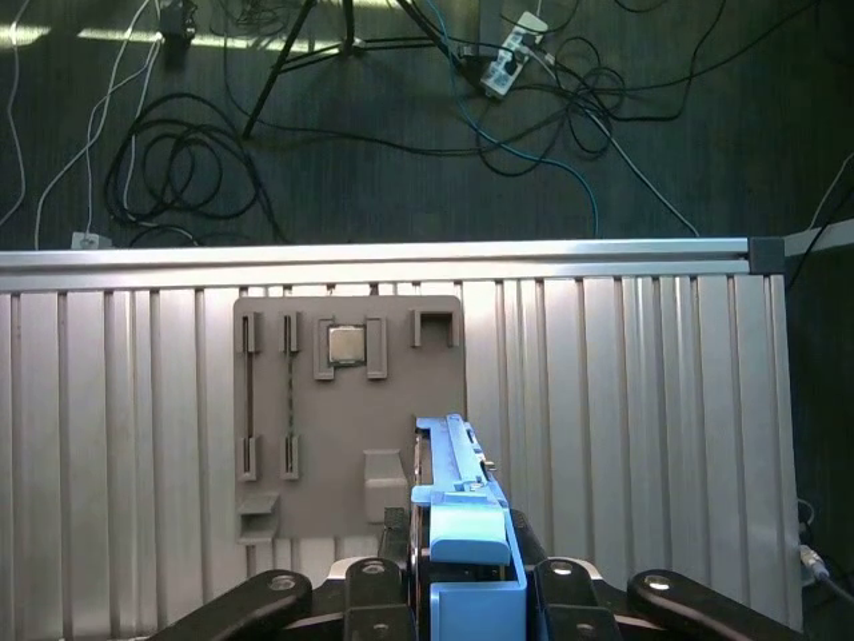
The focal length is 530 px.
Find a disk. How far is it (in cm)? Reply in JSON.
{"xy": [466, 513], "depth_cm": 12.4}
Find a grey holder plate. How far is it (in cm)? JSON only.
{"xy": [350, 415], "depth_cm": 48.1}
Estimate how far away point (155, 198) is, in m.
1.299
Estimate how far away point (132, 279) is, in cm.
47.4
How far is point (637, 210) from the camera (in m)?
1.420
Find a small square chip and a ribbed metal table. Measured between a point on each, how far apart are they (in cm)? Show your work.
Small square chip: pixel (344, 345), depth: about 47.4 cm
Ribbed metal table: pixel (641, 402), depth: about 51.8 cm
Gap across the image: about 29.0 cm
Depth gap = 51.8 - 47.4 = 4.4 cm
Total distance = sqrt(gap across the image^2 + depth gap^2) = sqrt(29.0^2 + 4.4^2) = 29.3 cm
